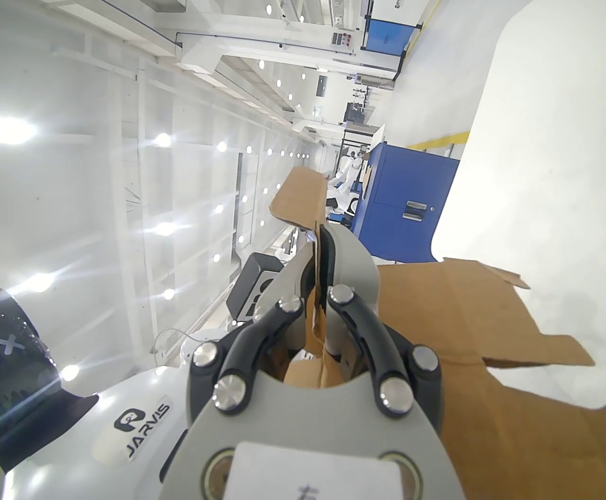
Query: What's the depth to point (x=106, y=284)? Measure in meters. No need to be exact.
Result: 3.08 meters
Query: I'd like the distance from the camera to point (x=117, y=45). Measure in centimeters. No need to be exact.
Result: 277 centimeters
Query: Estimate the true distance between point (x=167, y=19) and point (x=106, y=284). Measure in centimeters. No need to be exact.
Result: 429 centimeters
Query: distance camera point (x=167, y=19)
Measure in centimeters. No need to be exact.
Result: 333 centimeters
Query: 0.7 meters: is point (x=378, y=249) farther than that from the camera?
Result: yep
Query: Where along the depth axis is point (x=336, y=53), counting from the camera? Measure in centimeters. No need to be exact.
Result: 418 centimeters
